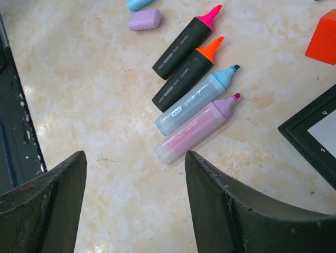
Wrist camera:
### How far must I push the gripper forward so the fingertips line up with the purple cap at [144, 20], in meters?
0.215 meters

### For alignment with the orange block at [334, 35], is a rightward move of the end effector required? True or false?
true

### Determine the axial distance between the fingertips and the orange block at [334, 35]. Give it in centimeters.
10.7 centimeters

